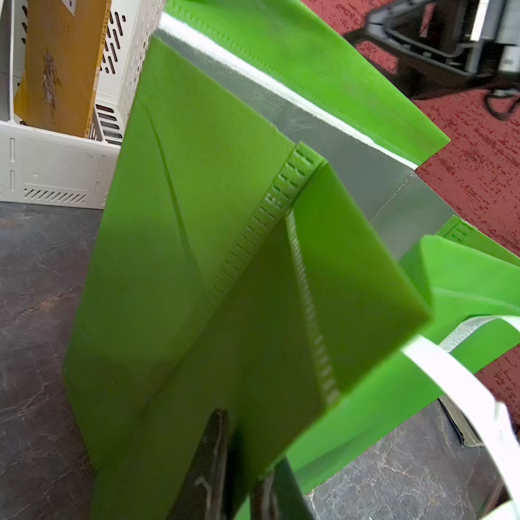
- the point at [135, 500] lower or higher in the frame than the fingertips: Lower
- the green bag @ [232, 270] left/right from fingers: 0.003 m to the left
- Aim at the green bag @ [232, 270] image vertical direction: Up
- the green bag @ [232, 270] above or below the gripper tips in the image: Above
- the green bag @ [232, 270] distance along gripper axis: 0.035 m
